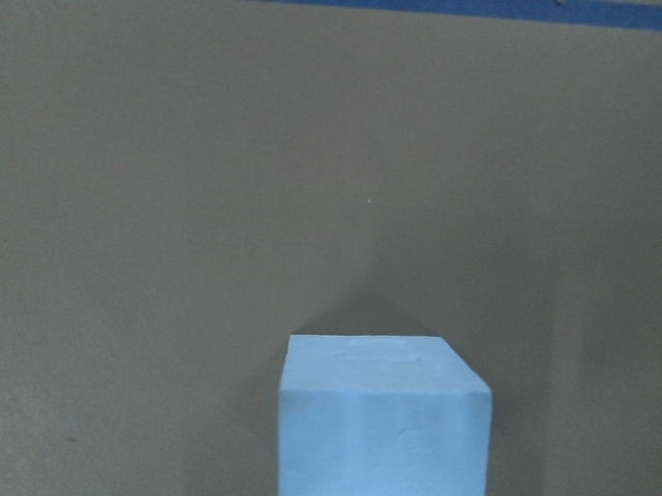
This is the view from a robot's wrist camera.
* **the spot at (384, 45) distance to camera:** 190mm
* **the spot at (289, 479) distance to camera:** 137mm
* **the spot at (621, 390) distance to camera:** 205mm
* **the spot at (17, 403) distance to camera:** 199mm
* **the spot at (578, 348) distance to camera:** 203mm
